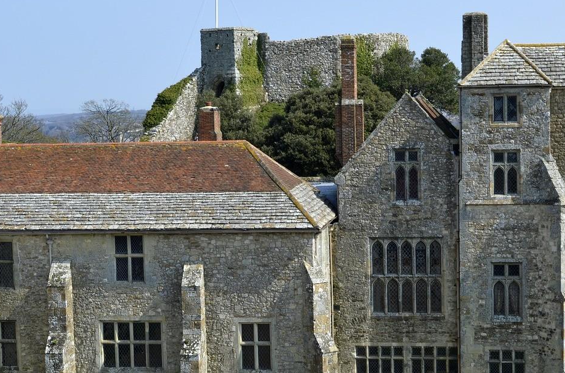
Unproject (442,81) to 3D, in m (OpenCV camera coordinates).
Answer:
(11.38, -7.47, 69.03)

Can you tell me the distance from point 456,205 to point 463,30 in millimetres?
6845

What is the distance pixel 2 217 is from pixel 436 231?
44.1 feet

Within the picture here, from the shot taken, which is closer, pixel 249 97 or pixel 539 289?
pixel 539 289

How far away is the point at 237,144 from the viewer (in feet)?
103

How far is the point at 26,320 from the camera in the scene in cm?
3025

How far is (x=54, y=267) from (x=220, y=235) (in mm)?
5185

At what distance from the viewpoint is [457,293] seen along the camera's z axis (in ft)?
99.2

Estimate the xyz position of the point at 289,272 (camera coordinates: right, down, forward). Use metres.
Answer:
(0.22, 2.55, 28.86)

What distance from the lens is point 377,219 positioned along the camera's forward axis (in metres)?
30.5

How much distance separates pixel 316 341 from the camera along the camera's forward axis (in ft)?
93.7

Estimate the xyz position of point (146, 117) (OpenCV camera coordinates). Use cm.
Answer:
(-862, -437, 6217)

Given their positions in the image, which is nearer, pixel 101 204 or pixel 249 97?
pixel 101 204

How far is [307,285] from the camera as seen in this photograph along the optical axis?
2868 centimetres

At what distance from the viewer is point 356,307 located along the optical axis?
30836 mm

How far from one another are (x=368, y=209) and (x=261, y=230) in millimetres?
3904

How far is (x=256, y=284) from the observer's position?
29.0 metres

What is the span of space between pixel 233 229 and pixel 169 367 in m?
4.83

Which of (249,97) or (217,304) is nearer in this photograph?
(217,304)

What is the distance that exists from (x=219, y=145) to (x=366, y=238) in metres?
5.61

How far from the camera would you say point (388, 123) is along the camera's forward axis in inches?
1187
